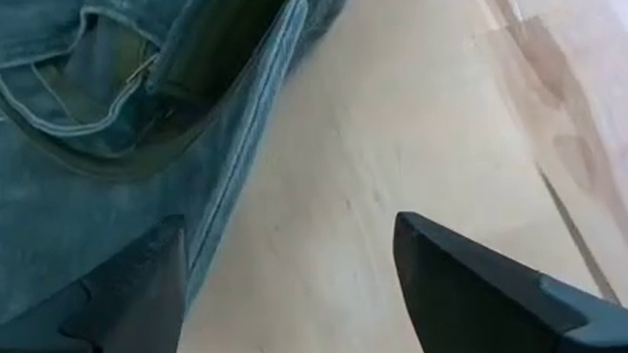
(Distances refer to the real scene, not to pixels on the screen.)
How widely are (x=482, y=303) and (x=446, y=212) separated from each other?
0.271 feet

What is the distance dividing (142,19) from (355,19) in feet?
0.255

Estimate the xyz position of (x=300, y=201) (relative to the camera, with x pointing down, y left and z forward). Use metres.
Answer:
(0.008, 0.005, 0.169)

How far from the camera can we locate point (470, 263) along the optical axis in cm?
8.6

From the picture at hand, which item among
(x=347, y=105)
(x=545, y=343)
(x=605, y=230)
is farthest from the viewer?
(x=347, y=105)

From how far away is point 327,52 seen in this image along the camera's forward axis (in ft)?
0.595

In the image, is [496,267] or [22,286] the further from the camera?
[22,286]

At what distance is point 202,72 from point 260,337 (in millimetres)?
86

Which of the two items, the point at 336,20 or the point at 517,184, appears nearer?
the point at 517,184

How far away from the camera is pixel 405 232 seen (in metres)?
0.114

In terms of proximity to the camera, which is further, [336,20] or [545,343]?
[336,20]

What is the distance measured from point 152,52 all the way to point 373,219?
94 mm

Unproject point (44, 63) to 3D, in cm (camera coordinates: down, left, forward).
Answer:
(-4.5, 10.7, 18.2)

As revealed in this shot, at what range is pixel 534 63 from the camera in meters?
0.170

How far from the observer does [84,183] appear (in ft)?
0.551

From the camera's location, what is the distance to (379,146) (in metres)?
0.170

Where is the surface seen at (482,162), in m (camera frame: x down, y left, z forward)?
(-0.005, -0.053, 0.164)

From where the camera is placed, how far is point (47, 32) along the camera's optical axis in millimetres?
183

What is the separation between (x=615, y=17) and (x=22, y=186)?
0.213 meters

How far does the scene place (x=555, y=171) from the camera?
161 mm

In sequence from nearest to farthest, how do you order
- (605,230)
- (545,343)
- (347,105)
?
1. (545,343)
2. (605,230)
3. (347,105)

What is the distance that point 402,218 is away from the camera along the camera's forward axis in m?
0.119

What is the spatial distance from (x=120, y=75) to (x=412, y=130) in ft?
0.345
